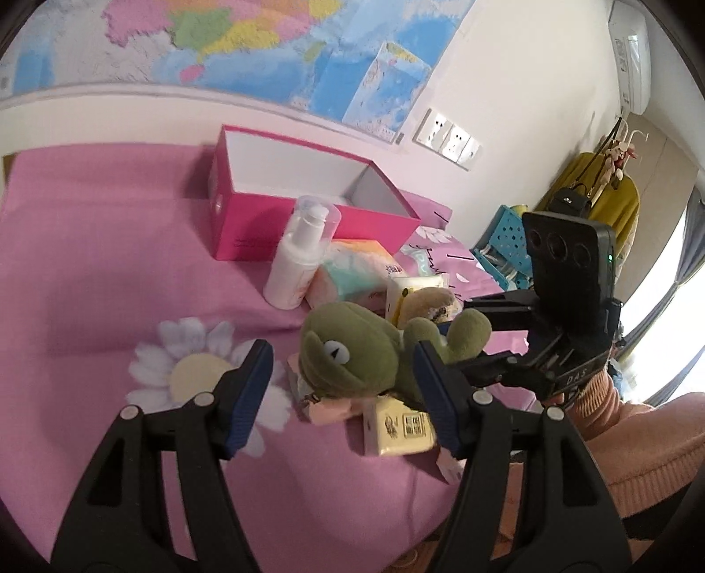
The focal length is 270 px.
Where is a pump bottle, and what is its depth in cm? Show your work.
Location: (300, 260)
Endpoints: (278, 244), (321, 263)
Apparent size = √((321 - 278)² + (263 - 244)²) = 47 px
True size ≈ 4.2 cm
Distance from the camera = focal length × true size / apparent size = 270 × 4.2 / 47 = 24.1 cm
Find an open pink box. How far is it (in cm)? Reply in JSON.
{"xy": [253, 224], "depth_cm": 26.3}
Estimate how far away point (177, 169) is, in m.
0.323
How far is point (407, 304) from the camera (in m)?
0.289
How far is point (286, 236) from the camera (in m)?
0.234
